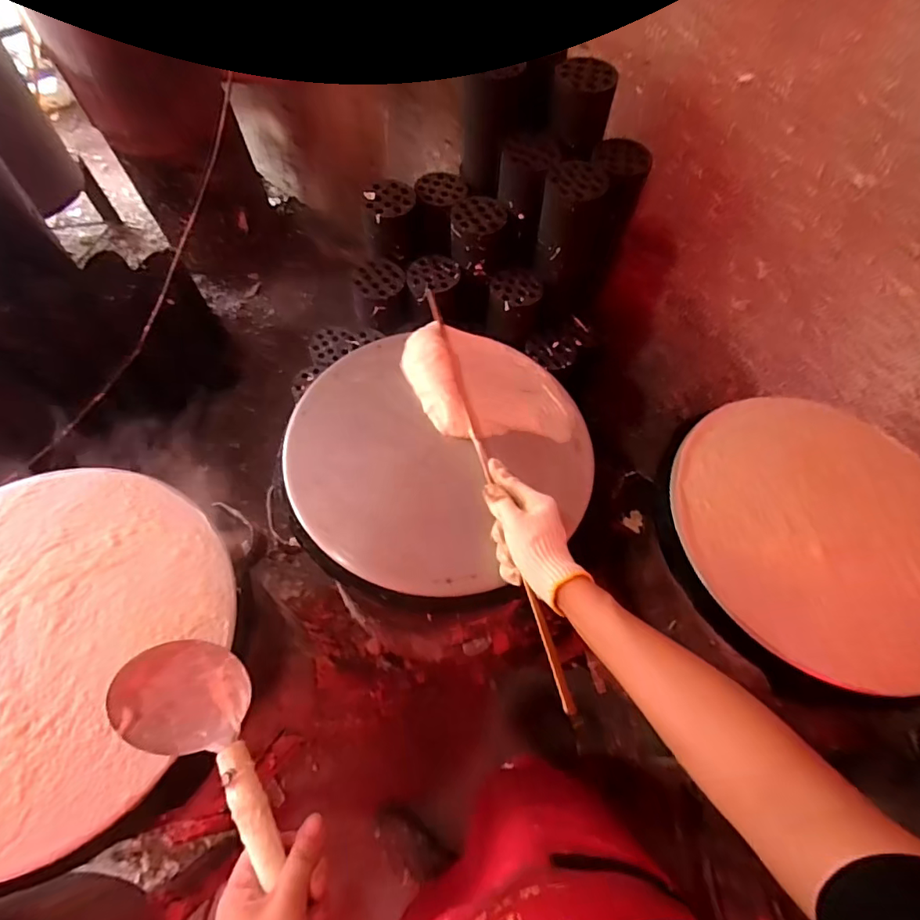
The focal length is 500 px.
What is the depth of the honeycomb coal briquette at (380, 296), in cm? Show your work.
Endpoints: (383, 258), (383, 333)
Physical size ≈ 14.2 cm
Size in the image = 333 - 258 = 75 px
Depth = focal length × physical size / size in the image = 500 × 14.2 / 75 = 94.7 cm
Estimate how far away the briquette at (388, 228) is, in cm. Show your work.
Endpoints: (391, 179), (397, 264)
Physical size ≈ 15.5 cm
Size in the image = √((397 - 391)² + (264 - 179)²) = 85 px
Depth = focal length × physical size / size in the image = 500 × 15.5 / 85 = 91.2 cm
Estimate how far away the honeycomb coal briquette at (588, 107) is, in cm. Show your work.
Endpoints: (599, 59), (575, 156)
Physical size ≈ 16.3 cm
Size in the image = √((599 - 575)² + (156 - 59)²) = 100 px
Depth = focal length × physical size / size in the image = 500 × 16.3 / 100 = 81.5 cm
